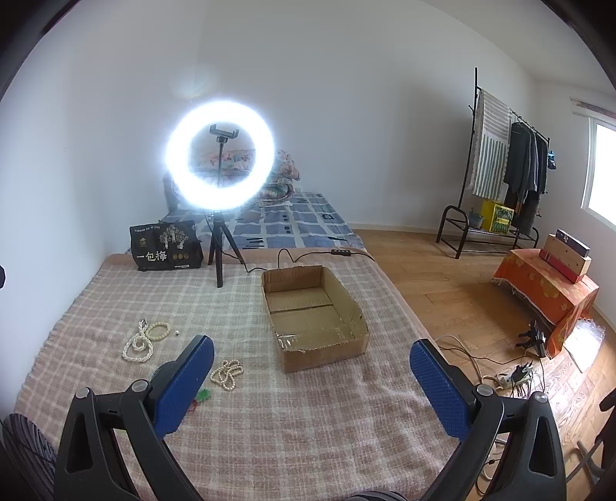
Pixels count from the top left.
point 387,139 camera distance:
1.66 metres
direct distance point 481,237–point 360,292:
2.31 metres
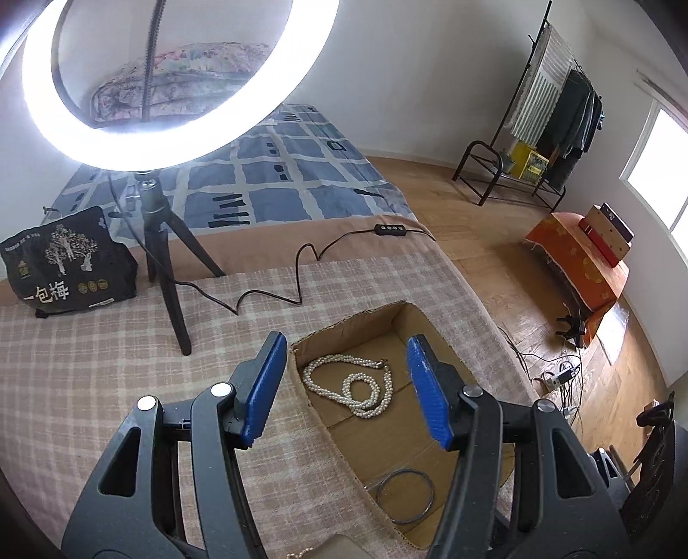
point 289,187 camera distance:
0.59 metres
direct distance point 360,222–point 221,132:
0.38 metres
